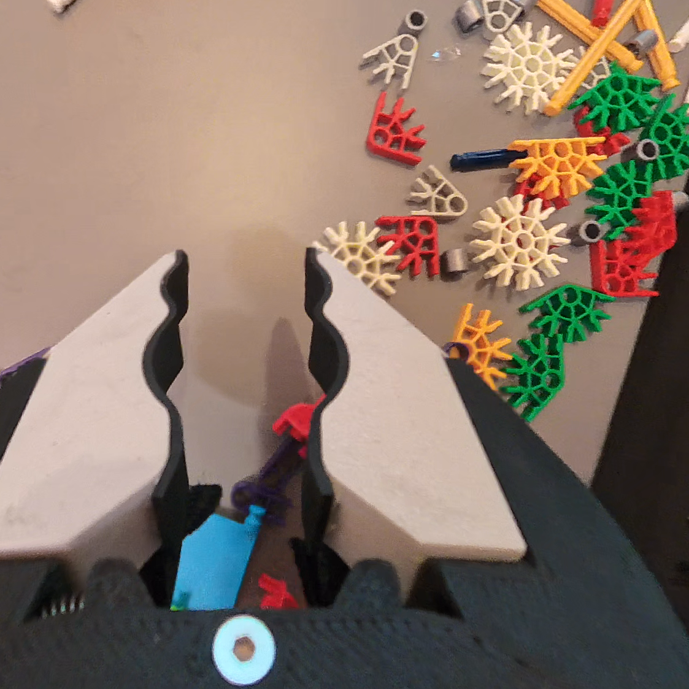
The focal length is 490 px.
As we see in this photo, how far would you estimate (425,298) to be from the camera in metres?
0.213

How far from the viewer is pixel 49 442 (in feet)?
0.229

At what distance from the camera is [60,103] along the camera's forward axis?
17.4cm

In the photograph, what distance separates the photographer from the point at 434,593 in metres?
0.067

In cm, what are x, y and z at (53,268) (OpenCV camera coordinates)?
(-11.5, -3.1, 17.5)

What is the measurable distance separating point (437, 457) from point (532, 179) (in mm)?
175

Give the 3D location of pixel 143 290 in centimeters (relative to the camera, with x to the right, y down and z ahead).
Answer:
(-4.7, -1.3, 10.6)

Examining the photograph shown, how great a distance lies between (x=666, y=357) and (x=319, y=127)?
16.6 centimetres

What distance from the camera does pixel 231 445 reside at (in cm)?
19.3

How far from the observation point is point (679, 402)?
0.221 metres

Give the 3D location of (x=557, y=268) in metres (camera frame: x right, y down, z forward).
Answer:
(0.085, -0.034, 0.227)

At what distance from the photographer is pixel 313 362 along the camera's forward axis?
0.112 meters

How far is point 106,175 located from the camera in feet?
0.588

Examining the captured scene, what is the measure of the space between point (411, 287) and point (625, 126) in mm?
111

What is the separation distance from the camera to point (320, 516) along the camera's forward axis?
0.249ft
